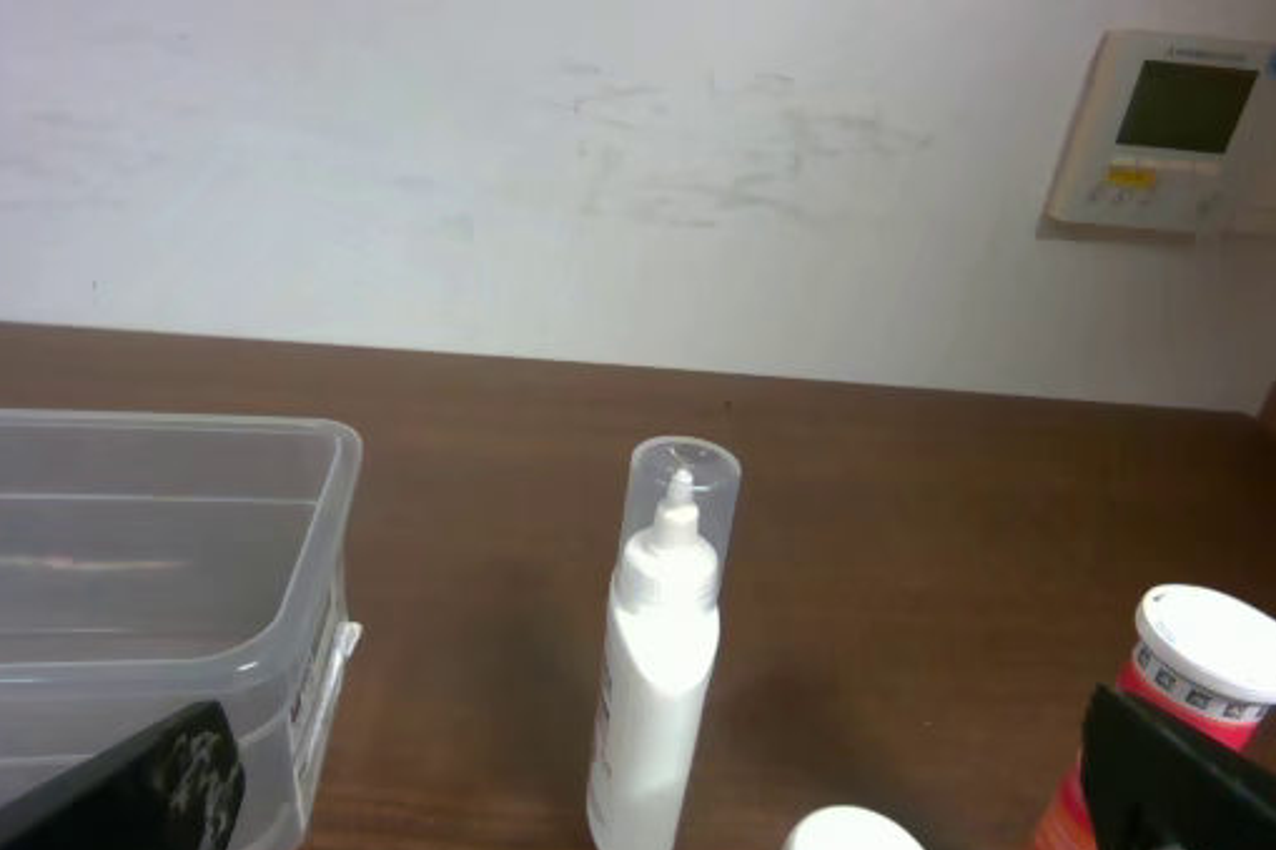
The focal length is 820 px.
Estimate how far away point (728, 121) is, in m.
0.540
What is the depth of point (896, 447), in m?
0.551
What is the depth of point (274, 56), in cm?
51.7
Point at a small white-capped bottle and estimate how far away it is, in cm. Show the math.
Location: (688, 472)
Endpoints: (605, 650), (712, 664)
Apparent size = √((712 - 605)² + (664 - 650)²) = 108 px
Actual size ≈ 2.9 cm
Distance = focal length × actual size / apparent size = 820 × 2.9 / 108 = 22.0 cm
